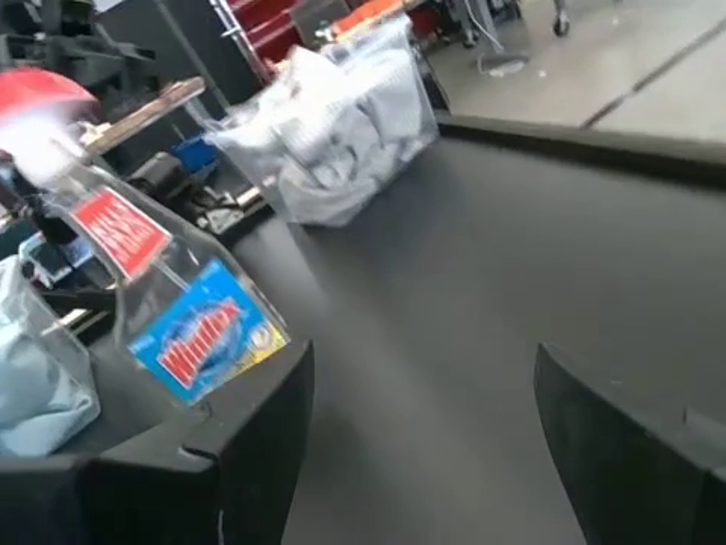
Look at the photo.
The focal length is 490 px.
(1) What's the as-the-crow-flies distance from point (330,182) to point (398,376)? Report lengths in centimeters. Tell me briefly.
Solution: Straight-line distance, point (330,182) to point (398,376): 29.8 centimeters.
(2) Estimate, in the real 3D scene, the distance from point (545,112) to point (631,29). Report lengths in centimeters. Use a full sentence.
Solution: From point (545,112) to point (631,29) it is 97.4 centimeters.
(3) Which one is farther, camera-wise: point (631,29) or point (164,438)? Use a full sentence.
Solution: Comparing point (164,438) and point (631,29), the more distant object is point (631,29).
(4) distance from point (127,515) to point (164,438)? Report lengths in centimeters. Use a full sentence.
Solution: The actual distance between point (127,515) and point (164,438) is close to 2.4 centimeters.
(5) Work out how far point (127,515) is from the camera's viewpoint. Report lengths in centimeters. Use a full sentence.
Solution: In this image, the depth of point (127,515) is roughly 4.0 centimeters.
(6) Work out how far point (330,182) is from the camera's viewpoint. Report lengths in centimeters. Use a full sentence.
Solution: The camera sees point (330,182) at a depth of 57.4 centimeters.
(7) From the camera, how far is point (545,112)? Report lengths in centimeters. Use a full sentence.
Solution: Measured from the camera, point (545,112) is 263.8 centimeters away.
